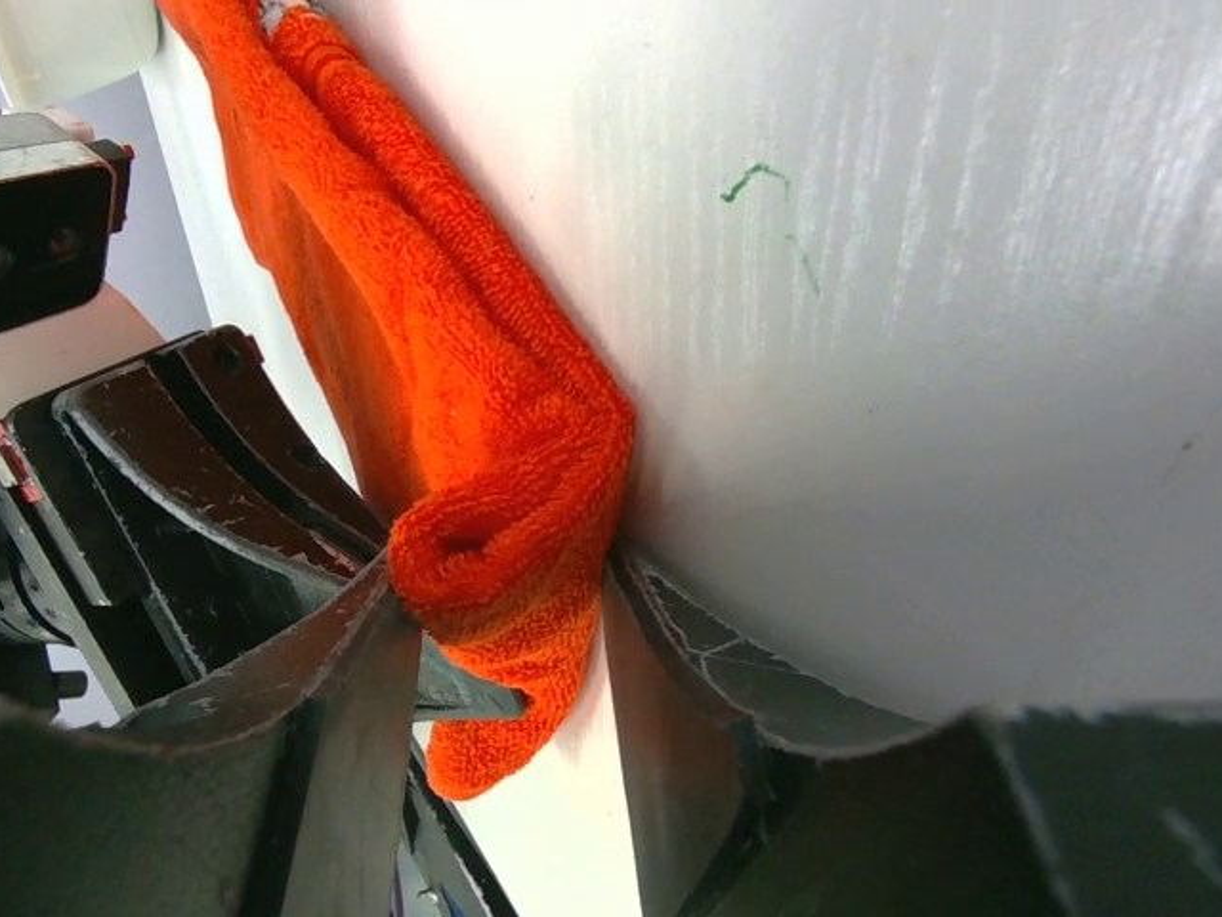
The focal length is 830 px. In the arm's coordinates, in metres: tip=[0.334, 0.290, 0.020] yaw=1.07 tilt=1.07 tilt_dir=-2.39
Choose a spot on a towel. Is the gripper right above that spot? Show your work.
Towel: at (482, 409)
Spot straight below the gripper: (596, 522)
Gap right in the image ~ -0.011 m
Gap up in the image ~ 0.025 m
Image right, in the arm's axes = (cos(yaw), sin(yaw)) = (cos(1.07), sin(1.07)) = (0.480, 0.877)
Image up, in the arm's axes = (-sin(yaw), cos(yaw)) = (-0.877, 0.480)
Move = gap right * image right + gap up * image up = -0.011 * (0.480, 0.877) + 0.025 * (-0.877, 0.480) = (-0.027, 0.002) m
New position = tip + move = (0.334, 0.290) + (-0.027, 0.002) = (0.307, 0.292) m
Distance to move = sqrt((-0.027)**2 + 0.002**2) = 0.027 m
Lined up (within 0.02 m)? 0.027 >= 0.02, so no
